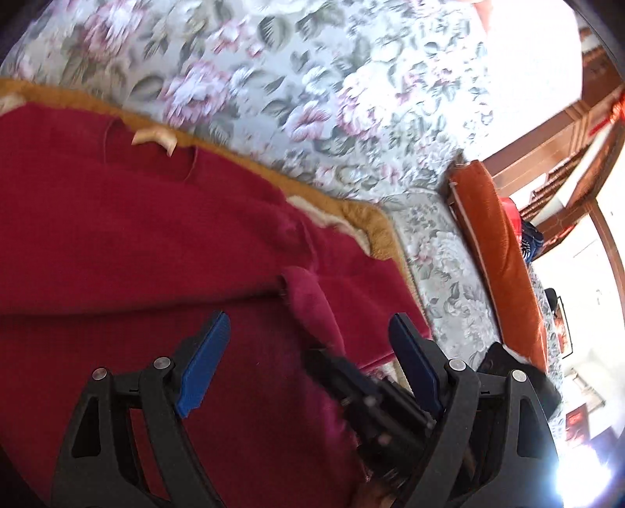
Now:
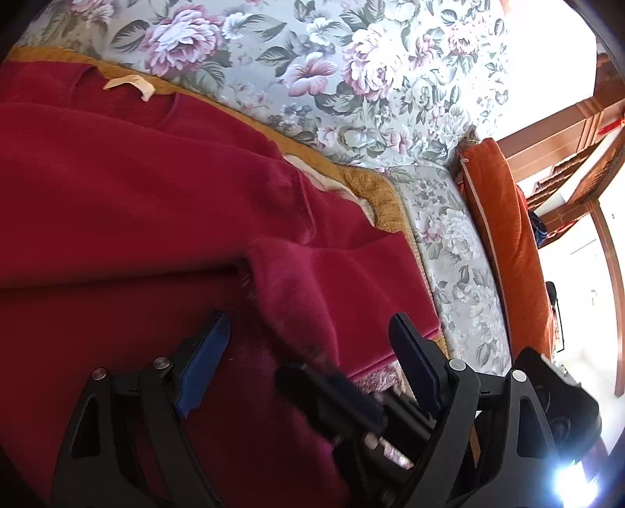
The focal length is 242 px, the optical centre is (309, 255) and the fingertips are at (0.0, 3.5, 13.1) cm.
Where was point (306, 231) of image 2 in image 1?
[311, 264]
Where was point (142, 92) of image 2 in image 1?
[166, 148]
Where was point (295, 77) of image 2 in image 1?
[295, 126]
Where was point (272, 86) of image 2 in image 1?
[275, 135]
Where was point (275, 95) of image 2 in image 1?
[279, 142]
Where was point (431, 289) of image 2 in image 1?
[423, 306]
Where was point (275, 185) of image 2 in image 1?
[282, 230]
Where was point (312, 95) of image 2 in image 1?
[310, 140]
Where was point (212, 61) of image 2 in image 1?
[222, 114]
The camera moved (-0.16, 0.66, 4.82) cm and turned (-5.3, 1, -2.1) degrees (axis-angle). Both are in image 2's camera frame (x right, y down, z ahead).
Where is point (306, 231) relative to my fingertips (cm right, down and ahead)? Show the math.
In image 1: (311, 264)
Lens distortion: too large to triangulate
Depth by eye ~ 18.0 cm
Right of the camera = (x - centre x) * depth / focal length = (306 - 309) * 18.0 / 242 = -0.2 cm
Down from the camera = (y - centre y) * depth / focal length = (231 - 255) * 18.0 / 242 = -1.8 cm
Offset = (right, down, depth) - fingertips = (-0.2, -1.8, 18.0) - (0.0, 3.5, 13.1) = (-0.2, -5.3, 4.9) cm
Between the fingers? no
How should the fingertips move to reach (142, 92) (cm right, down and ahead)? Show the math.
In image 1: (166, 148)
Lens distortion: too large to triangulate
Depth by eye ~ 12.8 cm
Right of the camera ~ -13.8 cm
Down from the camera ~ -13.5 cm
Offset = (right, down, depth) - fingertips = (-13.8, -13.5, 12.8) - (0.0, 3.5, 13.1) = (-13.8, -17.0, -0.3) cm
Between the fingers? no
